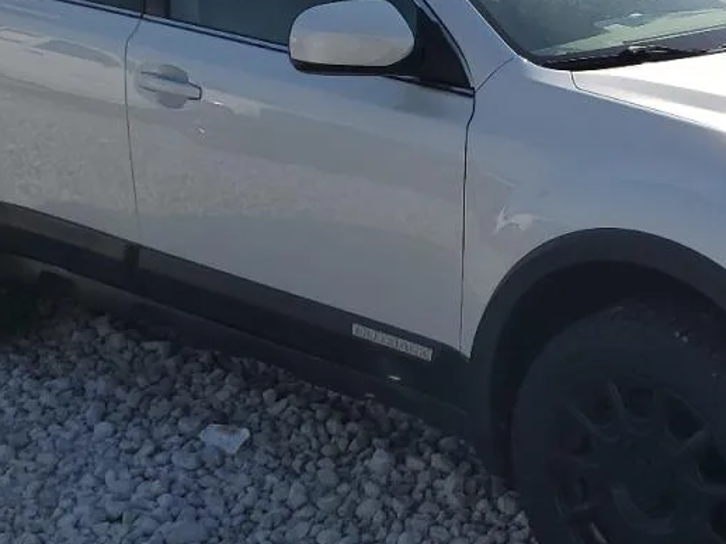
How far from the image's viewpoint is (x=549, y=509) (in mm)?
3381

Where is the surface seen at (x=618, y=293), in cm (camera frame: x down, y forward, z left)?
(5, 325, -57)

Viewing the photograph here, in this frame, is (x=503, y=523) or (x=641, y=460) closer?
(x=641, y=460)

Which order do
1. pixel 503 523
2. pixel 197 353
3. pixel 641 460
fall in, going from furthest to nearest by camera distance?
pixel 197 353 > pixel 503 523 > pixel 641 460

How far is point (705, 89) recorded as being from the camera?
3.22 m

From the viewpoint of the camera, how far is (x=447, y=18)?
352cm

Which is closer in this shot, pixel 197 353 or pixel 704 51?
pixel 704 51

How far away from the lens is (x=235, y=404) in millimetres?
4922

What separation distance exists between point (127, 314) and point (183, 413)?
1.39 feet

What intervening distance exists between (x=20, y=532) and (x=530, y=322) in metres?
1.64

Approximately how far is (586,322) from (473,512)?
107 cm

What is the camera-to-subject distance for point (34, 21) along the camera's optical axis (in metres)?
4.70

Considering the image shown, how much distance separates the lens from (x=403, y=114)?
3.55 m

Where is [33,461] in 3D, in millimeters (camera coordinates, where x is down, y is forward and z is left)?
(570, 4651, 983)

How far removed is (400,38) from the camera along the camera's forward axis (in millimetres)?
3422

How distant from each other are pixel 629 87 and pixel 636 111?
116mm

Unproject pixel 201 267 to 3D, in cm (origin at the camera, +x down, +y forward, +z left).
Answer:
(-1, 426, 45)

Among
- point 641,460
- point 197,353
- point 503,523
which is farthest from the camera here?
point 197,353

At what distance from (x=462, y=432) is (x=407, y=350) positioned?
25cm

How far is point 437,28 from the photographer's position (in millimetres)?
3522

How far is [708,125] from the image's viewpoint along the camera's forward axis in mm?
3040

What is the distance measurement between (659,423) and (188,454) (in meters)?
1.88
